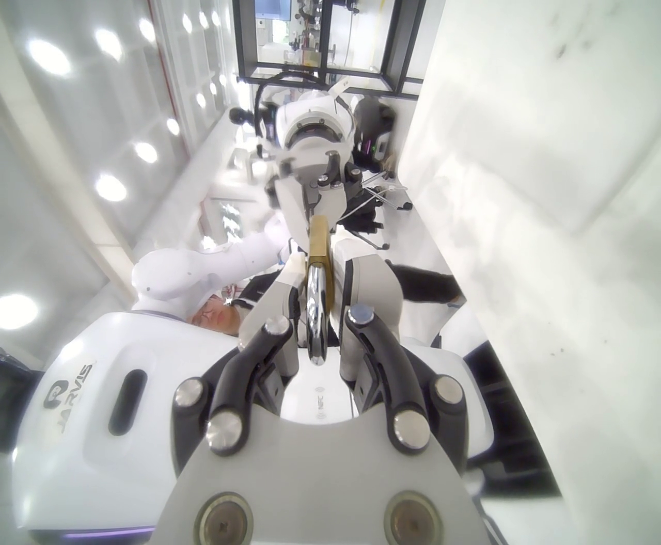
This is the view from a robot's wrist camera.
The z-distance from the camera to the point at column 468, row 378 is 36 cm.
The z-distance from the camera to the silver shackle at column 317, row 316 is 10 cm.
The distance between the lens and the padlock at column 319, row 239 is 12 cm.
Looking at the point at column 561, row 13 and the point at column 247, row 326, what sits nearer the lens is the point at column 247, row 326.
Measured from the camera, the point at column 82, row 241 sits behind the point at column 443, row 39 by 306 cm.
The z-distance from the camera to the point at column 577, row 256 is 18 cm.
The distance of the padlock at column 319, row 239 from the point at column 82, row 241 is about 486 cm.
